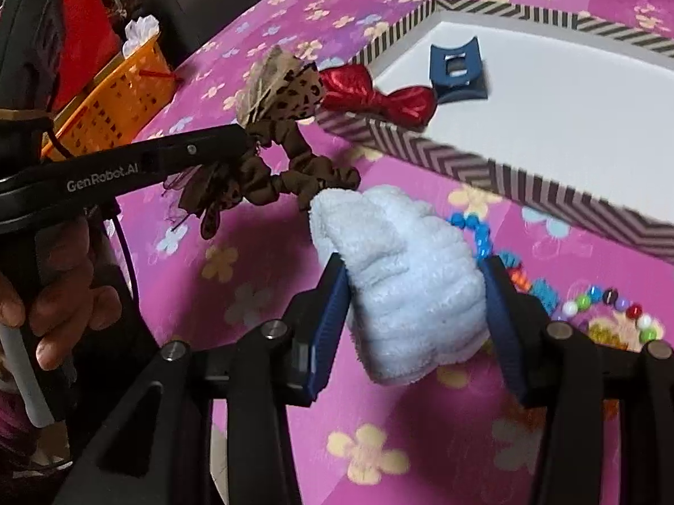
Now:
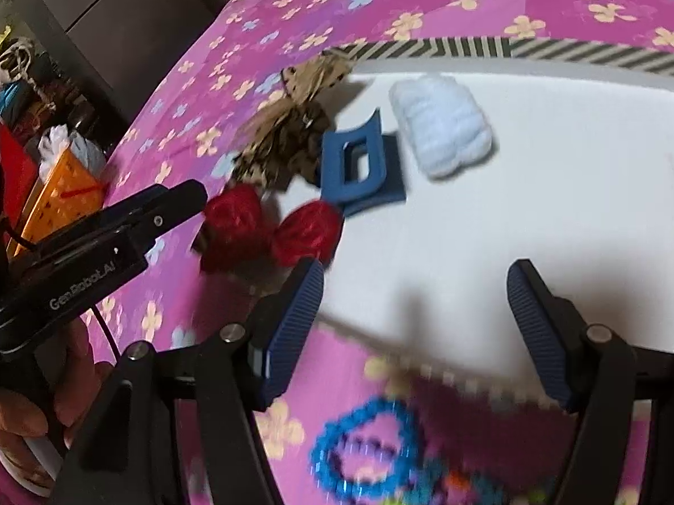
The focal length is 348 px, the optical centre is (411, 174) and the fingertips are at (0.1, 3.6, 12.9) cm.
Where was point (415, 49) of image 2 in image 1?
[507, 11]
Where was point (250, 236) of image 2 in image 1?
[365, 96]
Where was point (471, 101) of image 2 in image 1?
[538, 54]
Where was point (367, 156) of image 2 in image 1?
[463, 65]
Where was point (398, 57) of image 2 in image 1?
[492, 15]
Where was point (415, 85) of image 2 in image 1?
[498, 38]
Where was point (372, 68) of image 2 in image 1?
[467, 20]
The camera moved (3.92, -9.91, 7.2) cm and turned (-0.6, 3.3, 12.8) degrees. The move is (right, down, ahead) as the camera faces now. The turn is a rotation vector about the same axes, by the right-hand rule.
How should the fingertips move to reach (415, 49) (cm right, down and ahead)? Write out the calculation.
Match in image 1: (507, 11)
Lens distortion: too large to triangulate
Depth ≈ 28.5 cm
Right of the camera ≈ 0.3 cm
Down from the camera ≈ -10.7 cm
From the fingertips = (right, down, depth) - fingertips = (0.3, -10.7, 28.5) - (0.1, 3.6, 12.9) = (0.2, -14.3, 15.6) cm
Between the fingers? no
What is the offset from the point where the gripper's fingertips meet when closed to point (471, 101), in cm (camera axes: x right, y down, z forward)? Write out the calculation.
Match in image 1: (538, 54)
Lens distortion: too large to triangulate
Depth ≈ 21.4 cm
Right of the camera = (x - centre x) * depth / focal length = (471 - 411) * 21.4 / 348 = 3.7 cm
Down from the camera = (y - centre y) * depth / focal length = (101 - 174) * 21.4 / 348 = -4.5 cm
From the fingertips = (right, down, depth) - fingertips = (3.7, -4.5, 21.4) - (0.1, 3.6, 12.9) = (3.6, -8.1, 8.5) cm
Between the fingers? no
